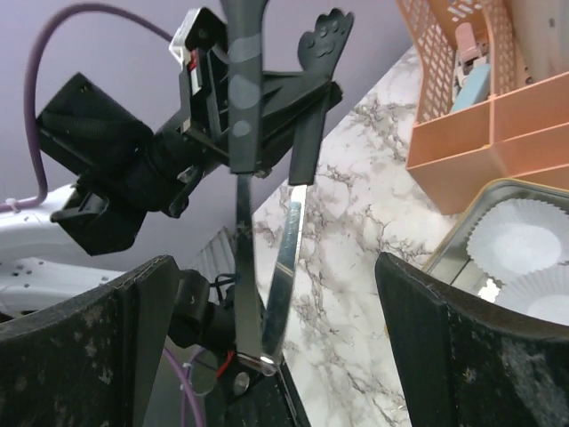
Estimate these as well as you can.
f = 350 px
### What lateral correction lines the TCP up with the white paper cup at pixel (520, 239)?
22.3 cm right.

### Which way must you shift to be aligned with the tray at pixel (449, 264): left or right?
Right.

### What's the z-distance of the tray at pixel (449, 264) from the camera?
33.4 cm.

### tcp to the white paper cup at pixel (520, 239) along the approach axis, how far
10.8 cm.

